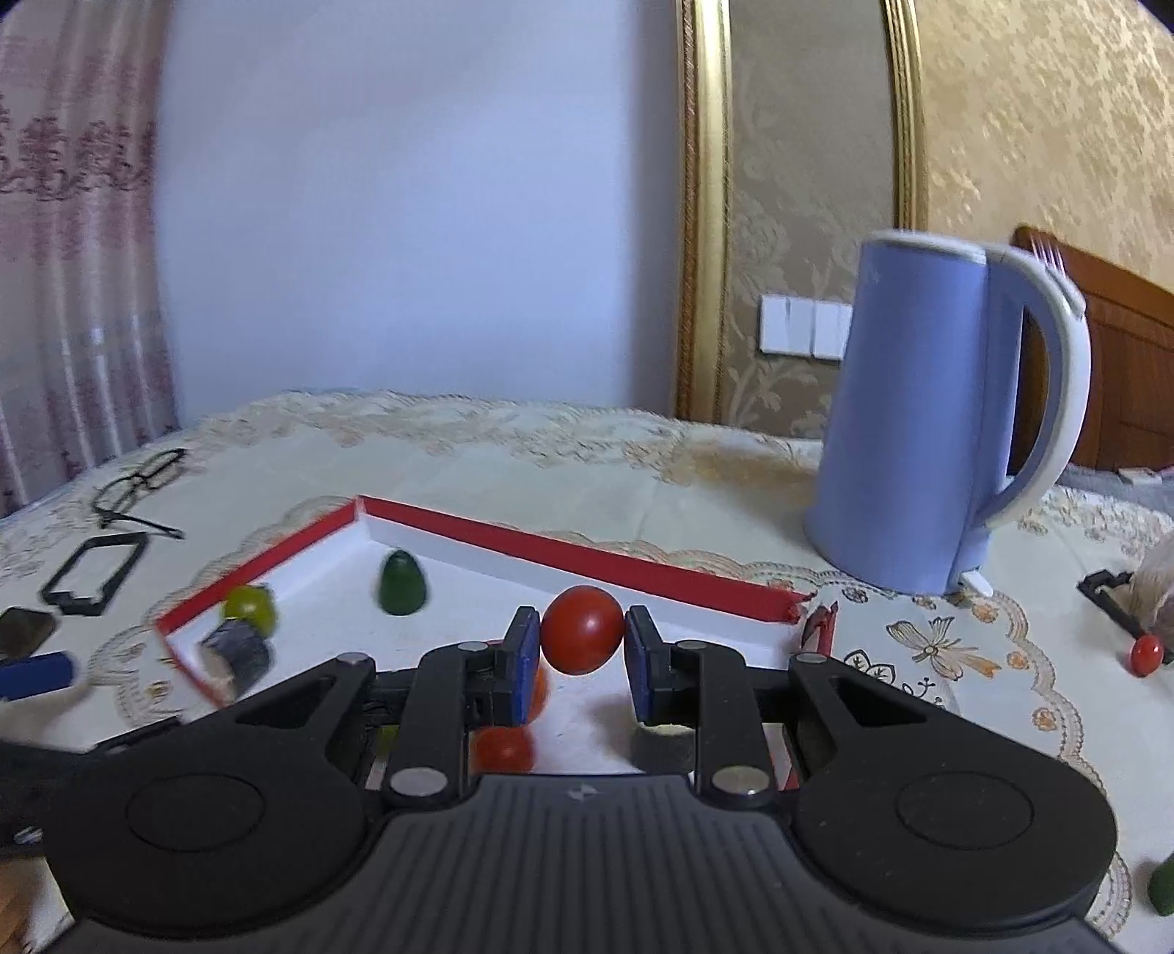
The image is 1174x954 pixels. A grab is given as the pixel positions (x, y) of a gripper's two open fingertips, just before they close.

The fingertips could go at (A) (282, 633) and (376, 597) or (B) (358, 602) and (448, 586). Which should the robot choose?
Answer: B

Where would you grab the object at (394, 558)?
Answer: [[357, 616], [450, 581]]

